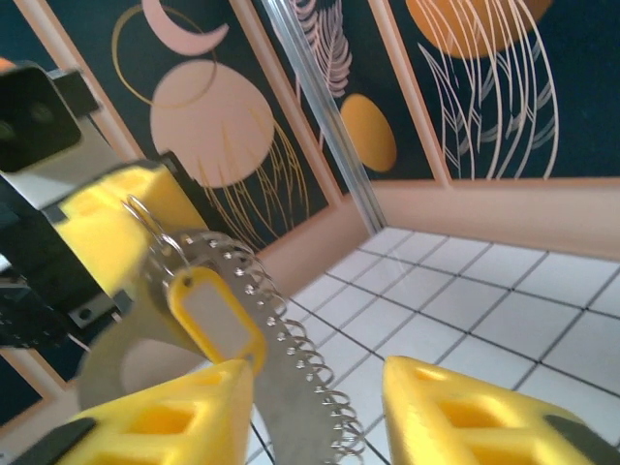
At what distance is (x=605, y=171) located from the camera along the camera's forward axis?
48.5cm

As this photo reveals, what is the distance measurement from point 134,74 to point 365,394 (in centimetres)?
68.8

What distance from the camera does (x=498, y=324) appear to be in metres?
0.51

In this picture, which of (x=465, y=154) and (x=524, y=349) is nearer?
(x=524, y=349)

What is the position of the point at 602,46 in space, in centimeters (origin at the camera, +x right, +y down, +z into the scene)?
(32.1, -20.9, 41.7)

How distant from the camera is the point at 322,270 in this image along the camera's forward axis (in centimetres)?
94.0

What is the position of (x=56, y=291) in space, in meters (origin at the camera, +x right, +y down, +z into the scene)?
(-0.128, 0.028, 0.192)

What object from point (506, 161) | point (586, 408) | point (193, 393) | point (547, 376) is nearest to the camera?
point (193, 393)

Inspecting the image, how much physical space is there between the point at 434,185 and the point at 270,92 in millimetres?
405

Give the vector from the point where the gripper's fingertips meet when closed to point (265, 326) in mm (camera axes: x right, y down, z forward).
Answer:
(-20, 3, 66)

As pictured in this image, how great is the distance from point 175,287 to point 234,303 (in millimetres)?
24

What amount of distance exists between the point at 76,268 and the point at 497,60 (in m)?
0.56

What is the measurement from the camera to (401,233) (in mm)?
874

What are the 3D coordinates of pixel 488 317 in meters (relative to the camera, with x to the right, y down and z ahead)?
(0.250, 0.113, 0.532)

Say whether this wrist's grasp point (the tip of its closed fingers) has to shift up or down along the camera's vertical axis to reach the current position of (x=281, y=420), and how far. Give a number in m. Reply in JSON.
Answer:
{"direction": "down", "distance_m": 0.046}

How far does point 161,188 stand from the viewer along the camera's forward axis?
0.510ft

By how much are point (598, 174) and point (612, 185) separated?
0.069ft

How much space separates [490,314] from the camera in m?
0.54

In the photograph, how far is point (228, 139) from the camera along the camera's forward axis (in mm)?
811

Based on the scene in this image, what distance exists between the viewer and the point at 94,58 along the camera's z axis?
26.82 inches

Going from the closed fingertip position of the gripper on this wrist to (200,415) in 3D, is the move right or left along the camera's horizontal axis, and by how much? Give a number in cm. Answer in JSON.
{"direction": "left", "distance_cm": 2.1}

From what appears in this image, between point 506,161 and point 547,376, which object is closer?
point 547,376

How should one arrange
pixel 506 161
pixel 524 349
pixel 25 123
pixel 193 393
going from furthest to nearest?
1. pixel 506 161
2. pixel 524 349
3. pixel 25 123
4. pixel 193 393

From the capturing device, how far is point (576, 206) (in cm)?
54.2

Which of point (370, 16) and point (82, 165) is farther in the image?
point (370, 16)

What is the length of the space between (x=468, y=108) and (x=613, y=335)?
36.9 centimetres

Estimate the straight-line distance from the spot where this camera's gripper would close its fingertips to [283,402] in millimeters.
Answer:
83
